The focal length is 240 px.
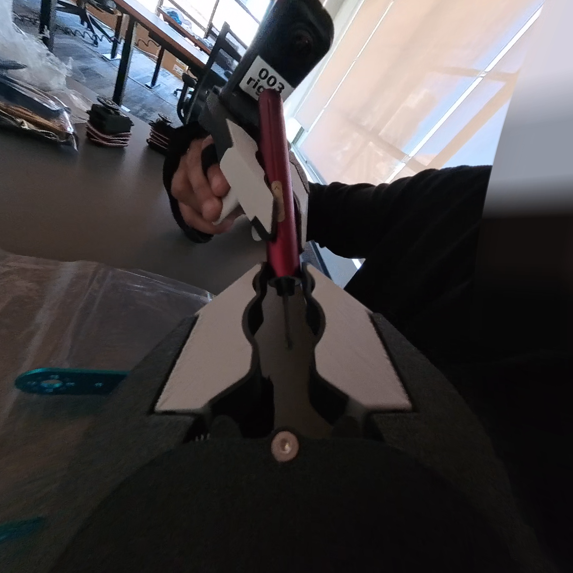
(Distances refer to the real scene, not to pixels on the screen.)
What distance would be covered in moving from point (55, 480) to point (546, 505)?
0.930 feet

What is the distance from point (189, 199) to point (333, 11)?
21.299 feet

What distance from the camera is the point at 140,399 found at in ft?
0.211

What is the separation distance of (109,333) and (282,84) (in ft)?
0.778

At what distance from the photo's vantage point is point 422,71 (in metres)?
2.301

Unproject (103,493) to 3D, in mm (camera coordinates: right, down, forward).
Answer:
(-36, 40, 48)

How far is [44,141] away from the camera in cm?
24.8

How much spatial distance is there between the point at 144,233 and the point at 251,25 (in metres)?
6.181

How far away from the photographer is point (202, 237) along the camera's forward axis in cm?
27.4

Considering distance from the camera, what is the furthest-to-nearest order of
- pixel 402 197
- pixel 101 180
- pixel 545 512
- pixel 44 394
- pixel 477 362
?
pixel 402 197 > pixel 101 180 > pixel 477 362 > pixel 545 512 > pixel 44 394

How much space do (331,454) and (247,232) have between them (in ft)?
1.162

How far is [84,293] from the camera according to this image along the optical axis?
17.1 cm

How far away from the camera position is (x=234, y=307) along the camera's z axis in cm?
9.8

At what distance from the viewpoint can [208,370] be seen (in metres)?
0.072

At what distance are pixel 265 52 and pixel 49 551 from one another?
26.8 cm

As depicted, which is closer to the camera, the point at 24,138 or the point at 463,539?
the point at 463,539

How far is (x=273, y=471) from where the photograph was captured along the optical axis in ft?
0.156

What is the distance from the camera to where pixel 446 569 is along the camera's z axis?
0.037 m

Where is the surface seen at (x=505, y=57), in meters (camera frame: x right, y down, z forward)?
(1.538, -1.608, 1.724)

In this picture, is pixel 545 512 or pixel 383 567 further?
pixel 545 512

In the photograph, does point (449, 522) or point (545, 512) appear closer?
point (449, 522)

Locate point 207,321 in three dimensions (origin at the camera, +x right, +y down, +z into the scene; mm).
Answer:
(-29, 13, 91)

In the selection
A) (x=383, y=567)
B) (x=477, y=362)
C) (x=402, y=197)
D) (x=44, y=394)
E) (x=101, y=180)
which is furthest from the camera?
(x=402, y=197)
